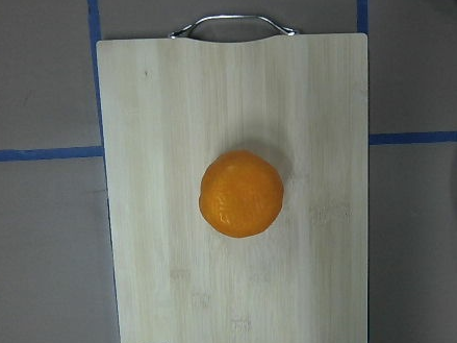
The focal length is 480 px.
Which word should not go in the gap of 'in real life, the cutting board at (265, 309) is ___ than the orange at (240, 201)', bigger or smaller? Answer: smaller
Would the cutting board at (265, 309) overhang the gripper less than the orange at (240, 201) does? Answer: no
